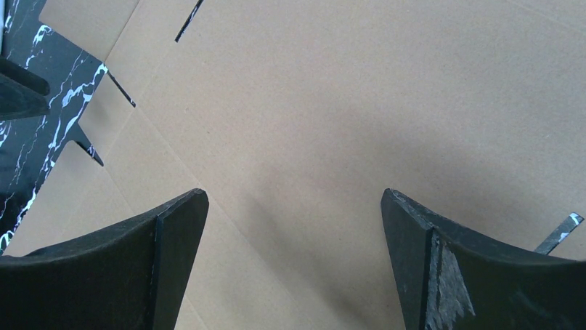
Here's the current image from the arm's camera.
**Question:** Would a sideways shift to the camera's left take the gripper away from or toward the thin dark slit near (200, 2)?
(A) away from (B) toward
**Answer:** B

**Question:** If every pixel's x were replaced by width minus x, which side would the thin dark slit near (200, 2) land on, left or right?
(A) left (B) right
**Answer:** B

